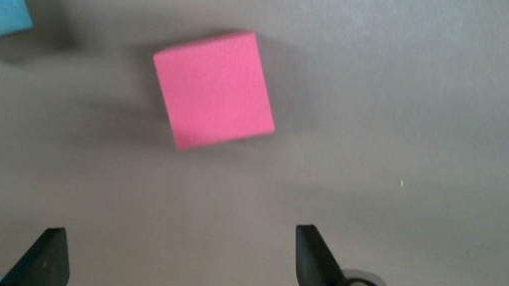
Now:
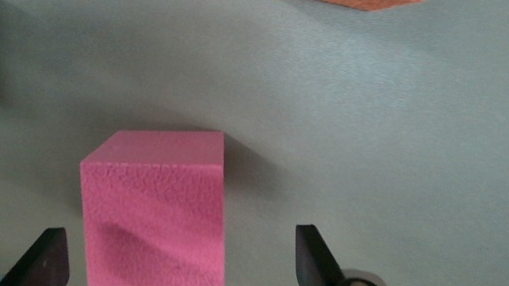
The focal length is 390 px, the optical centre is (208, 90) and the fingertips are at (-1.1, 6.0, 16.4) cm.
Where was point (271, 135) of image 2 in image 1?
[288, 24]
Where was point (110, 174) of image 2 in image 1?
[176, 63]
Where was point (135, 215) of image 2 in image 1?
[199, 87]
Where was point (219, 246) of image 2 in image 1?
[264, 94]
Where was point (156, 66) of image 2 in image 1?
out of view
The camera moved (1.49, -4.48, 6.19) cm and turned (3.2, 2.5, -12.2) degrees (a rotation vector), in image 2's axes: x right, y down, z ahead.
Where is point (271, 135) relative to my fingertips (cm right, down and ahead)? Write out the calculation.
Match in image 1: (288, 24)
Lens distortion: small
Corrected for the turn = (288, 24) rotated by (-3.2, -2.5, 12.2) degrees = (280, 63)
Disparity in y = 63 − 135 = -72 px
Pixels from centre = 63 − 90 = -27 px
Depth = (focal length × move down − pixels from centre × move ahead) ÷ disparity = (390 × (-4.48) − (-27) × 6.19) ÷ (-72) = (-1747.2 − (-167.13)) ÷ (-72) = -1580.07 ÷ (-72) = 21.9 cm
Right of the camera = (x − centre x) × depth ÷ focal length = (271 − 208) × 21.9 ÷ 390 = 3.5 cm
Down from the camera = (y − centre y) × depth ÷ focal length = (135 − 90) × 21.9 ÷ 390 = 2.5 cm
Offset = (right, down, depth) − fingertips = (3.5, 2.5, 21.9) − (-1.1, 6.0, 16.4) = (4.6, -3.5, 5.5) cm
Would the fingertips close on that exact spot? no
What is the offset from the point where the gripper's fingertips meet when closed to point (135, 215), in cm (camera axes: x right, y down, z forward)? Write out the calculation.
Match in image 1: (199, 87)
Lens distortion: small
Corrected for the turn = (199, 87) rotated by (-3.2, -2.5, 12.2) degrees = (181, 105)
Disparity in y = 105 − 215 = -110 px
Pixels from centre = 105 − 90 = 15 px
Depth = (focal length × move down − pixels from centre × move ahead) ÷ disparity = (390 × (-4.48) − 15 × 6.19) ÷ (-110) = (-1747.2 − 92.85) ÷ (-110) = -1840.05 ÷ (-110) = 16.7 cm
Right of the camera = (x − centre x) × depth ÷ focal length = (135 − 208) × 16.7 ÷ 390 = -3.1 cm
Down from the camera = (y − centre y) × depth ÷ focal length = (215 − 90) × 16.7 ÷ 390 = 5.4 cm
Offset = (right, down, depth) − fingertips = (-3.1, 5.4, 16.7) − (-1.1, 6.0, 16.4) = (-2.0, -0.6, 0.3) cm
Would the fingertips close on that exact spot? maybe
